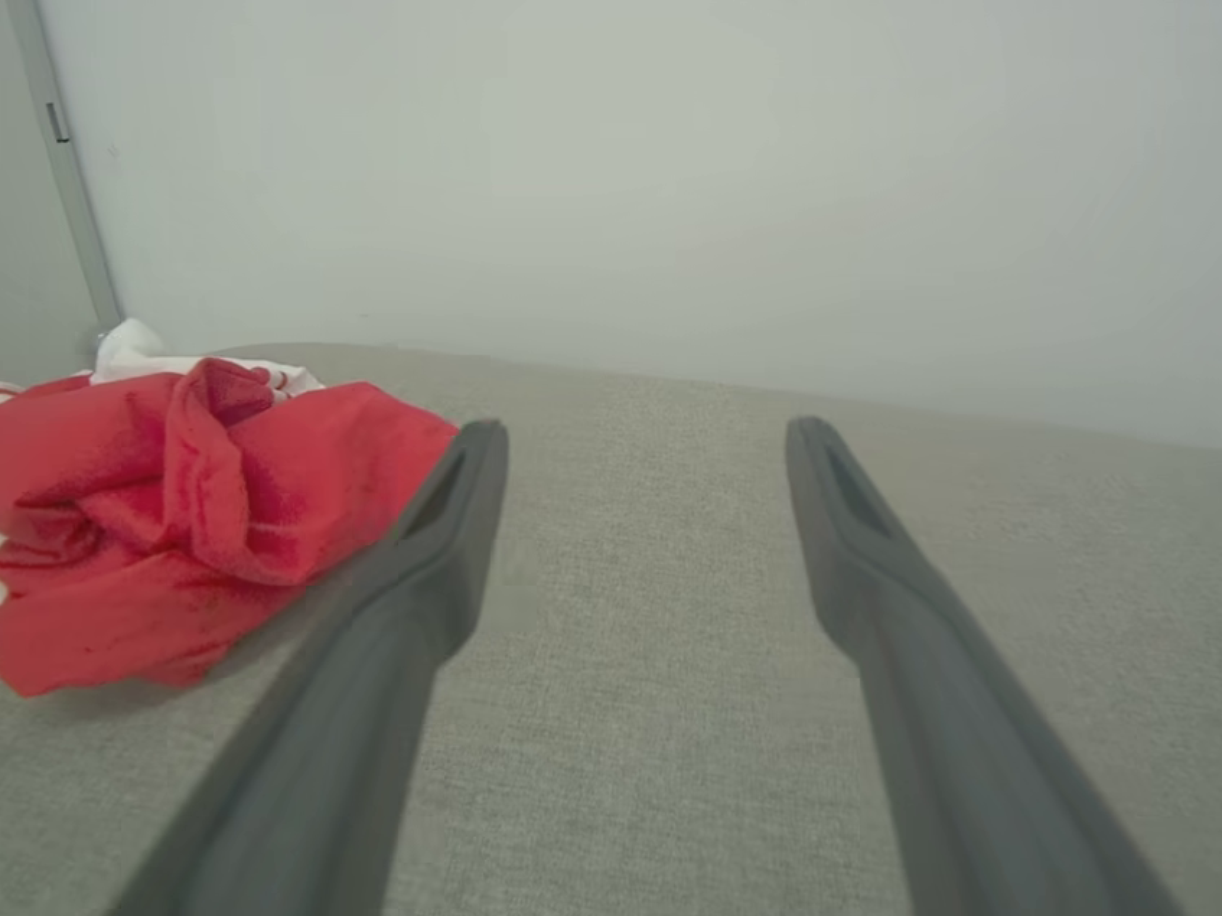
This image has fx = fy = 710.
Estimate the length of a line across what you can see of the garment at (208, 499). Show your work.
True size ≈ 10.4 cm
Edge pixels: (191, 366), (228, 648)
Apparent size = √((228 - 191)² + (648 - 366)²) = 284 px
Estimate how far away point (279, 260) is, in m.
0.71
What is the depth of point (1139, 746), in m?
0.24
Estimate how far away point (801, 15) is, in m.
0.56
